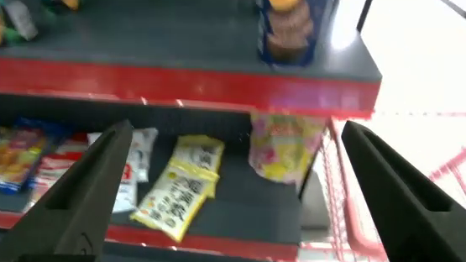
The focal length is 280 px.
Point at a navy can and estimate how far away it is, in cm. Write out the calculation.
Position in the image: (293, 5)
Endpoints: (259, 26), (321, 26)
Span in the image = 321 - 259 = 62 px
Actual span ≈ 6.0 cm
Distance from the camera = focal length × actual span / span in the image = 280 × 6.0 / 62 = 27.1 cm
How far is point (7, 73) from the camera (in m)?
0.33
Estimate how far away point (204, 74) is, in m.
0.30
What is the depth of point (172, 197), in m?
0.66
